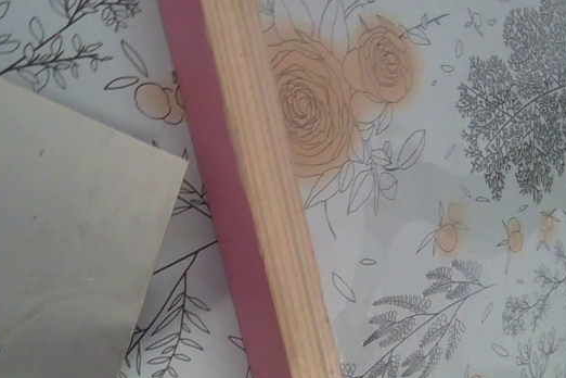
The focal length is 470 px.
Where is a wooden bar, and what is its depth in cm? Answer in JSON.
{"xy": [213, 27], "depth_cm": 10.5}
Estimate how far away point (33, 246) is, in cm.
9.5
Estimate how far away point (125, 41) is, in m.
0.114
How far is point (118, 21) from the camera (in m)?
0.113
